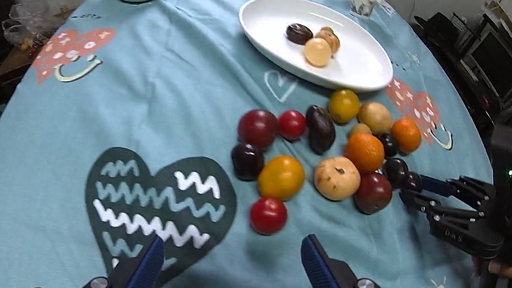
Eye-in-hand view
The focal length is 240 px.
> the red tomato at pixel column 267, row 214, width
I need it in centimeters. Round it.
3 cm
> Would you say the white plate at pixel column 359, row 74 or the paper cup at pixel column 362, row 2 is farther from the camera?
the paper cup
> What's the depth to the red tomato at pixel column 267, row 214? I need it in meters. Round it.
0.18 m
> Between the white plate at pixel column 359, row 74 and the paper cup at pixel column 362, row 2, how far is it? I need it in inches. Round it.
11 in
